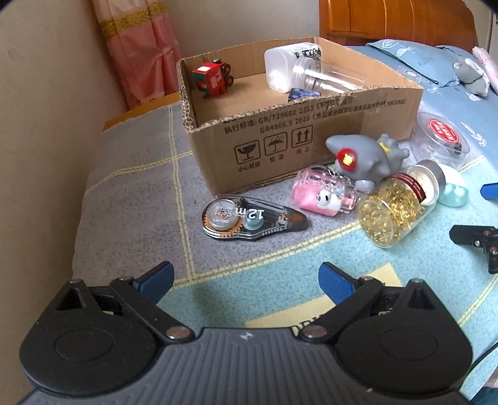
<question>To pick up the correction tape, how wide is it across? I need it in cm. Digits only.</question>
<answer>3.5</answer>
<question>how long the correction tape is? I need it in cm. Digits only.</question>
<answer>8.7</answer>
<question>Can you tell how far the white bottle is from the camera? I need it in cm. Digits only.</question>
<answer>26.6</answer>
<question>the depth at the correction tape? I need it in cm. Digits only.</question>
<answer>18.2</answer>
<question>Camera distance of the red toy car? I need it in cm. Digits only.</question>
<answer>27.3</answer>
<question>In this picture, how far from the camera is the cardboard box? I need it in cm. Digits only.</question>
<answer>18.4</answer>
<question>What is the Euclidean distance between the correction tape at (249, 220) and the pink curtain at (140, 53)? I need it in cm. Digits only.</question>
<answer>71.0</answer>
